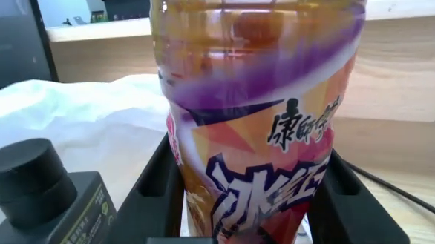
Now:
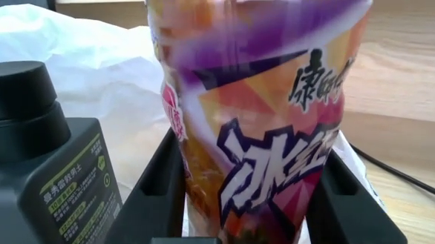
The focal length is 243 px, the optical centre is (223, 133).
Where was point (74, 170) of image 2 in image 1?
[83, 222]
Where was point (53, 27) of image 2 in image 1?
[53, 94]
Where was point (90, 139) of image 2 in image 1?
[93, 192]
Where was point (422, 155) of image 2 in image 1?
[401, 158]
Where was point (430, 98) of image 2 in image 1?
[408, 100]
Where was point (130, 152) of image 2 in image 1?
[130, 182]
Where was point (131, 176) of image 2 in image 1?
hidden
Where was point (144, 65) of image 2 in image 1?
[138, 111]
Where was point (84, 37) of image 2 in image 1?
[80, 97]
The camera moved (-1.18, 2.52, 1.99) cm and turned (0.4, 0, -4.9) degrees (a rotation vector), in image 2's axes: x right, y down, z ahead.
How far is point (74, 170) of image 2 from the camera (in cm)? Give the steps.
Match in image 1: (83, 222)
Lens distortion: small
Corrected for the turn = (83, 222) rotated by (-0.4, 0, 4.9) degrees = (75, 212)
Disparity in y = 212 - 170 = 42 px
Pixels from centre = 212 - 133 = 79 px
Depth = (focal length · move down - pixels from centre · move ahead) / disparity = (243 · 2.52 - 79 · 1.99) / 42 = (612.36 - 157.21) / 42 = 455.15 / 42 = 10.8 cm
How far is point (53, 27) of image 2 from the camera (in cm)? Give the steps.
Match in image 1: (53, 94)
Lens distortion: small
Corrected for the turn = (53, 94) rotated by (-0.4, 0, 4.9) degrees = (57, 81)
Disparity in y = 81 - 27 = 54 px
Pixels from centre = 81 - 133 = -52 px
Depth = (focal length · move down - pixels from centre · move ahead) / disparity = (243 · 2.52 - (-52) · 1.99) / 54 = (612.36 - (-103.48)) / 54 = 715.84 / 54 = 13.3 cm
